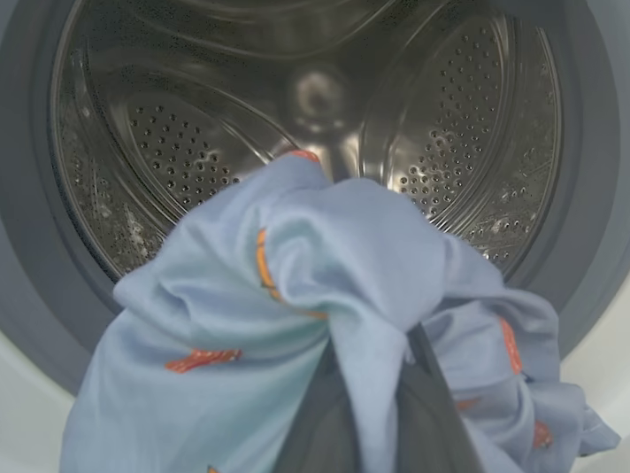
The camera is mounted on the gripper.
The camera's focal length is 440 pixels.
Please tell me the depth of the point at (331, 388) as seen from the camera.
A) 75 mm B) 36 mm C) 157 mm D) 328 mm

A)

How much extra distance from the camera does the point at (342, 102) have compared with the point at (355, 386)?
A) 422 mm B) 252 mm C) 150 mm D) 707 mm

A)

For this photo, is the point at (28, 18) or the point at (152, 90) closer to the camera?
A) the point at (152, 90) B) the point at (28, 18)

B)

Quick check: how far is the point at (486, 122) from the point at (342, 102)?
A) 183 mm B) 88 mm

A)

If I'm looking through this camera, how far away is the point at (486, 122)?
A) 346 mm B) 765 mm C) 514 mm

C)

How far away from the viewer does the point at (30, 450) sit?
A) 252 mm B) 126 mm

A)

